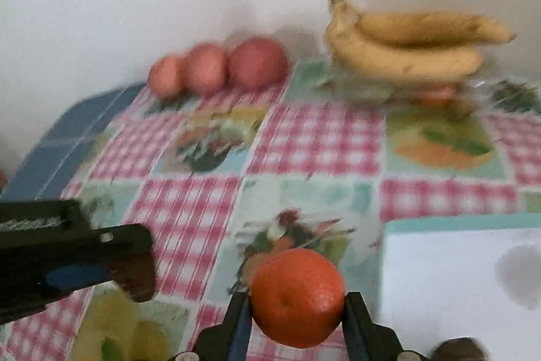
Which direction, right or left, would a robot push the orange mandarin at pixel x=298, y=296 to get it to the white tray at pixel x=448, y=279?
A: right
B: left
A
Regarding the picture, is the orange mandarin at pixel x=298, y=296 down or up from the brown fruit at pixel x=459, y=358?
A: down
B: up
B
In the wrist camera image, does the brown fruit at pixel x=459, y=358 need to be moved right or left to be at the orange mandarin at pixel x=298, y=296?
A: right
B: left
B
If the gripper picked up the white tray at pixel x=448, y=279, would it bring it closer to the camera or farther from the camera to place it at the orange mandarin at pixel x=298, y=296?
A: closer
B: farther
A
Which direction in the image, down or up, should the white tray at pixel x=448, y=279 be moved toward the brown fruit at pixel x=459, y=358?
A: up
B: down
B
Is the orange mandarin at pixel x=298, y=296 wider than 0.06 metres across?
A: Yes
B: No
B
